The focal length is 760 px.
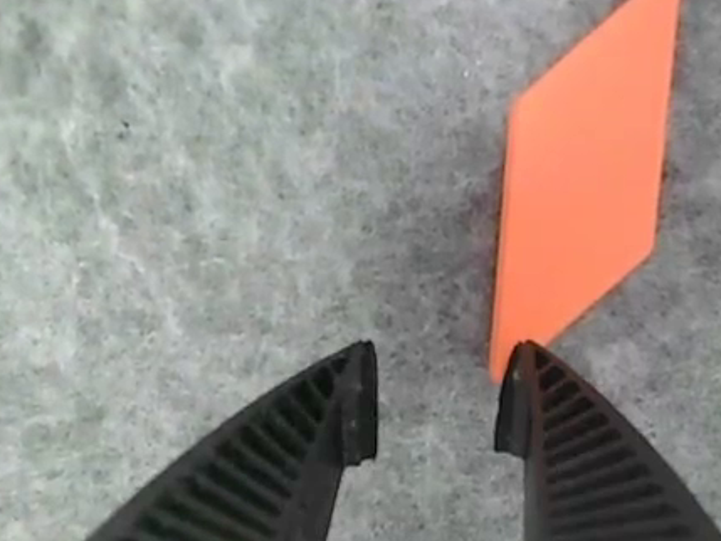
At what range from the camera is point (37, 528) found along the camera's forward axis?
0.146 m

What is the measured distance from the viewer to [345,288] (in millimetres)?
136

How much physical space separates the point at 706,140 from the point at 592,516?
0.253 feet

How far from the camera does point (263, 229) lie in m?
0.135

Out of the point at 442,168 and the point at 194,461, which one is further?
the point at 442,168

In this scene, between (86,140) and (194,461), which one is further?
(86,140)

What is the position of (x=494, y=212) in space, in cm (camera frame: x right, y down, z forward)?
(2.4, -1.0, 13.2)

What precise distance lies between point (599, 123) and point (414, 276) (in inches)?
1.62

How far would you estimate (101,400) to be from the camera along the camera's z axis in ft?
0.465

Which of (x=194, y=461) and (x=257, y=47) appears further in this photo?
(x=257, y=47)

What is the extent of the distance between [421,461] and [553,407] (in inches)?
1.60

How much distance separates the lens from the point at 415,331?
0.136 metres

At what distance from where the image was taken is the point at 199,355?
0.457 ft

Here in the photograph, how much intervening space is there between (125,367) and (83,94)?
1.89 inches

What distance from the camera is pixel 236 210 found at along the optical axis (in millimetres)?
135

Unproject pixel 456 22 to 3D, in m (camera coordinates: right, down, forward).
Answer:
(0.016, -0.042, 0.128)

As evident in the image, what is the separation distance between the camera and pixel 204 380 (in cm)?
14.0

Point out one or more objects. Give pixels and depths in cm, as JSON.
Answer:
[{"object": "orange parallelogram", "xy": [585, 187], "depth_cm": 12.4}]
